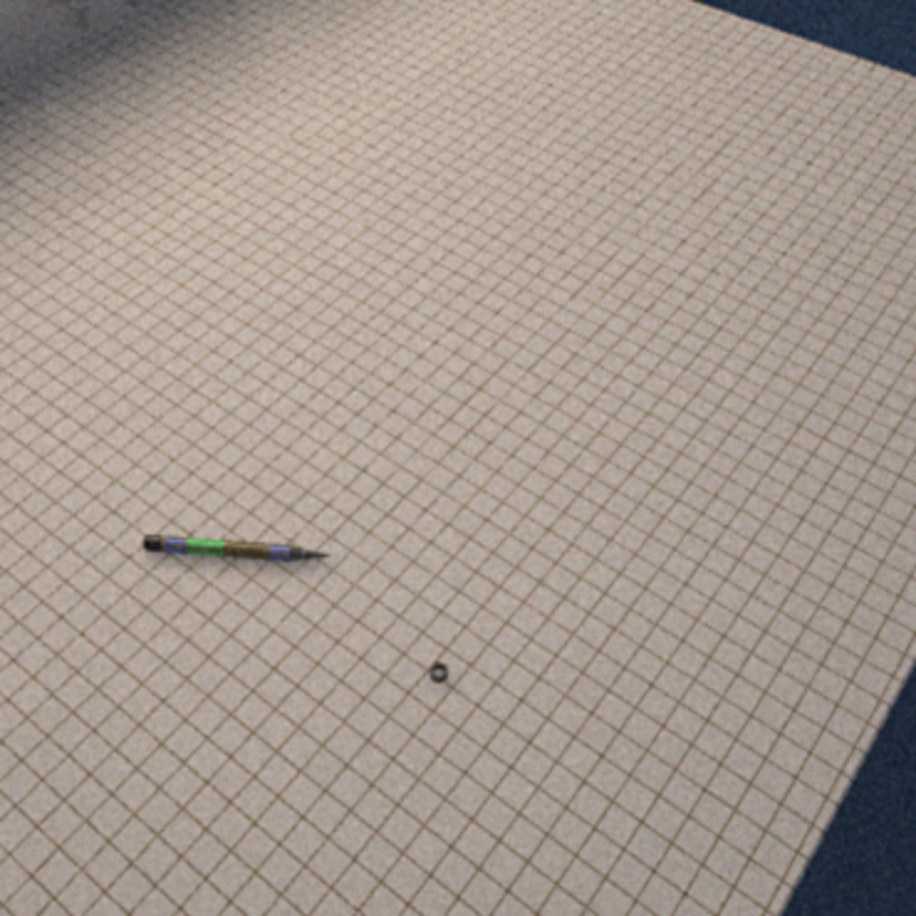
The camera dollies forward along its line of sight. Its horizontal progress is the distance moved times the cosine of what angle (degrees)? ~51°
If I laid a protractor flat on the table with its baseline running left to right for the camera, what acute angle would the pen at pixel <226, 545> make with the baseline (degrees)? ~4°
